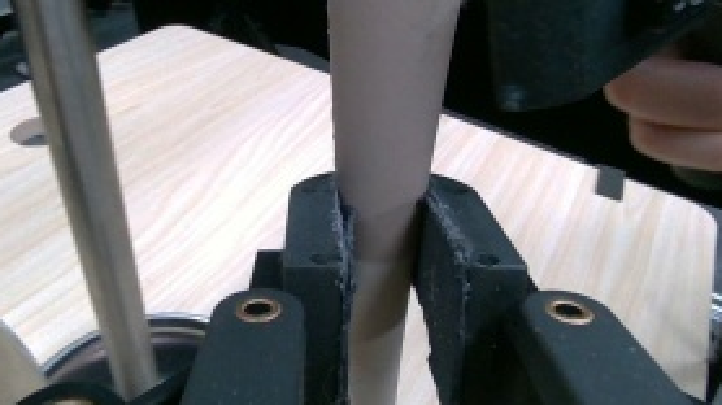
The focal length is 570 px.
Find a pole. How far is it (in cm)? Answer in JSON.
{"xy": [74, 136], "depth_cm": 16.3}
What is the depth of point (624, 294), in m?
0.39
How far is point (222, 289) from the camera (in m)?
0.36
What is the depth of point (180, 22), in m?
1.66
